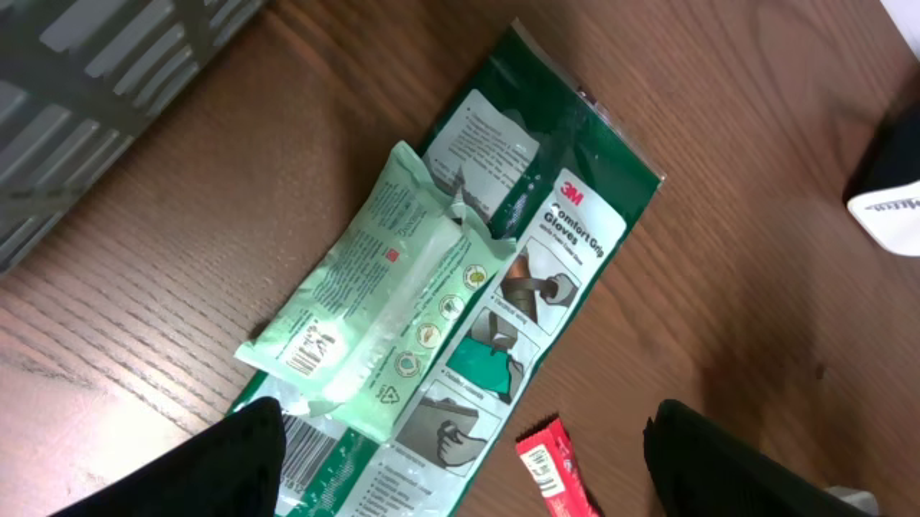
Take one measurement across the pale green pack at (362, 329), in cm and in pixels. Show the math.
Physical size ≈ 12.1 cm
Opposite edges: (308, 399), (462, 202)
Apparent size = √((462 − 308)² + (399 − 202)²) = 250 px
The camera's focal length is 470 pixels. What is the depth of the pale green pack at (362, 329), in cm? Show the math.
Depth = focal length × physical size / apparent size = 470 × 12.1 / 250 = 22.7 cm
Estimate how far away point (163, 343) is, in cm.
22.1
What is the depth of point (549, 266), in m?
0.270
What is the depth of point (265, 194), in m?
0.232
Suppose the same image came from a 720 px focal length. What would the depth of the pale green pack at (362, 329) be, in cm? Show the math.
Depth = focal length × physical size / apparent size = 720 × 12.1 / 250 = 34.8 cm
